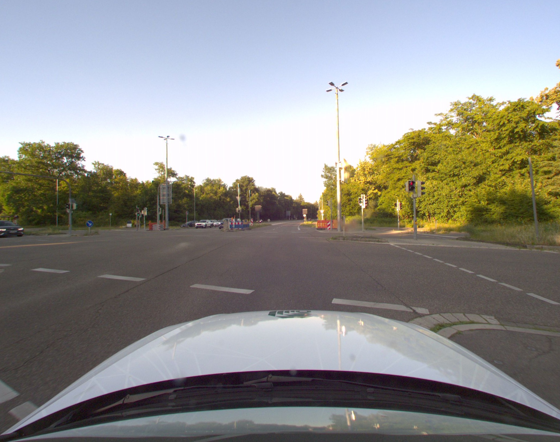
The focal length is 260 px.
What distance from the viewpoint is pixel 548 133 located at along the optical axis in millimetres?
31823

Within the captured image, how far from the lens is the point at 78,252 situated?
12.3 meters

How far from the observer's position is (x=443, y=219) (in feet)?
109

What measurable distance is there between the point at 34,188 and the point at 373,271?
7173cm

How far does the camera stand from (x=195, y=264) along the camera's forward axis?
8279mm

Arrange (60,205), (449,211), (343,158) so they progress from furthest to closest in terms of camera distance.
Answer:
(60,205) > (449,211) > (343,158)

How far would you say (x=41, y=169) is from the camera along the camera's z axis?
58.2 metres

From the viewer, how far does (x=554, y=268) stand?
6422 millimetres

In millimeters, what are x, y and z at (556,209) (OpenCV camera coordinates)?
(27724, -1190, 25325)

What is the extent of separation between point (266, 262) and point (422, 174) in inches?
1384

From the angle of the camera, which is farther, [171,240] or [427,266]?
[171,240]

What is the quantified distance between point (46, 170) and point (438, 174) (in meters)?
77.3

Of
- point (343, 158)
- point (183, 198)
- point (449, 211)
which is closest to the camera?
point (343, 158)

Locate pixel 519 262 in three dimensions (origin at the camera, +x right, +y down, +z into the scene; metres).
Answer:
(6.77, 1.16, 7.24)

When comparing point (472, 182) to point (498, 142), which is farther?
point (498, 142)

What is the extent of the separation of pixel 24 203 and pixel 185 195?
109ft

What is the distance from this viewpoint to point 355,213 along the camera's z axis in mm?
50891

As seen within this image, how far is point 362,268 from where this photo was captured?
707 cm

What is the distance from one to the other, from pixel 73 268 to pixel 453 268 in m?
11.0

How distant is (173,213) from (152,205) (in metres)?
7.79

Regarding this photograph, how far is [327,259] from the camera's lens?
842cm

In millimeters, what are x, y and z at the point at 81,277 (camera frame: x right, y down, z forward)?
(-5011, 1415, 6807)

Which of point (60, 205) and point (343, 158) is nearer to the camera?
point (343, 158)
